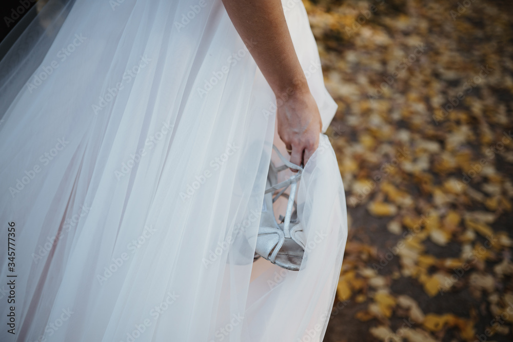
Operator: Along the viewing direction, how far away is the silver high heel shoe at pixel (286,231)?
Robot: 579 mm.
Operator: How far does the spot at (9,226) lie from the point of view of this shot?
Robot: 488 mm.
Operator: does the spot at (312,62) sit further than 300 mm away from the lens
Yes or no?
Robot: Yes.
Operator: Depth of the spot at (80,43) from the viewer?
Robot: 527 mm.
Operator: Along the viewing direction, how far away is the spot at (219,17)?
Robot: 563 mm.
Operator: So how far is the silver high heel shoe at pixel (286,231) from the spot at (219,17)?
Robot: 349 mm.
